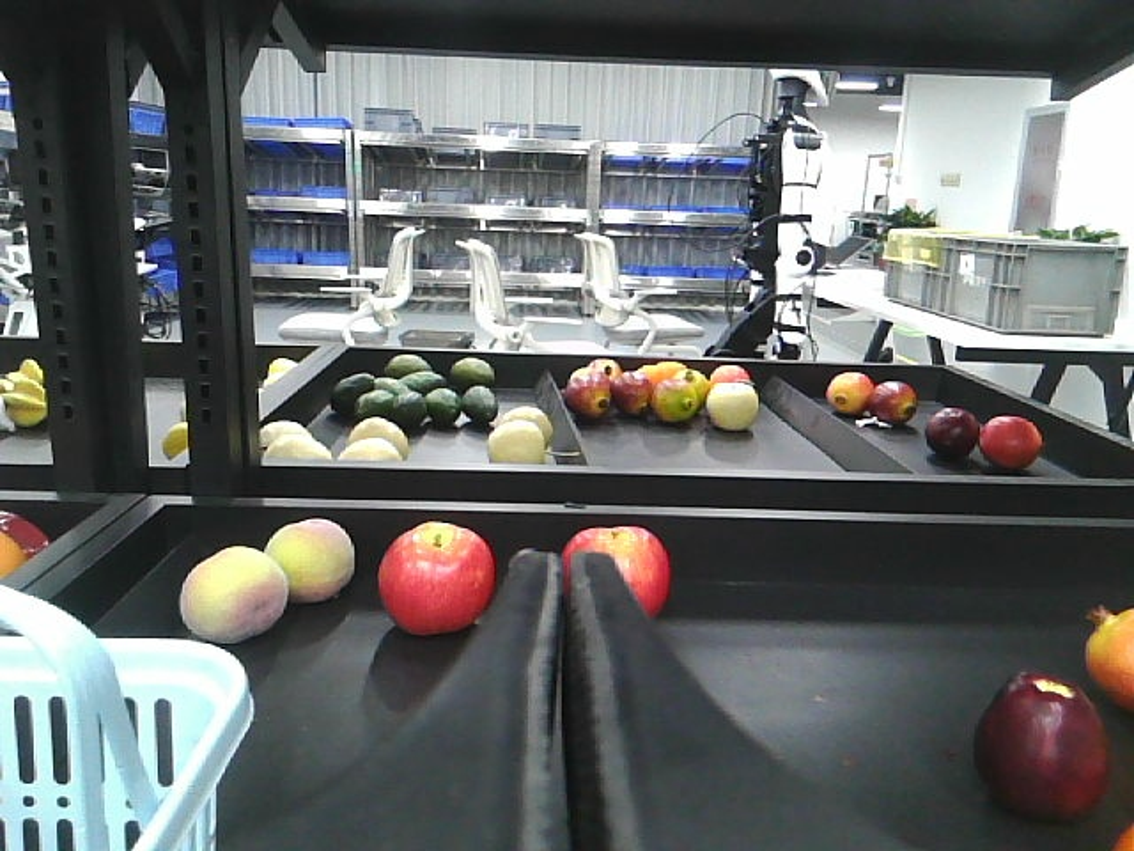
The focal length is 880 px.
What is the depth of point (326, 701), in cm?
64.7
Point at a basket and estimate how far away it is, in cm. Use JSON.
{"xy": [73, 683], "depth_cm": 26.2}
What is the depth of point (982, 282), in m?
2.181
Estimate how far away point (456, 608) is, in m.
0.721
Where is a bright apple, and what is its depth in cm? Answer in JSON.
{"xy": [438, 566], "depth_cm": 71.5}
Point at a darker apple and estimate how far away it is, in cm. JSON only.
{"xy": [1010, 438], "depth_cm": 120.5}
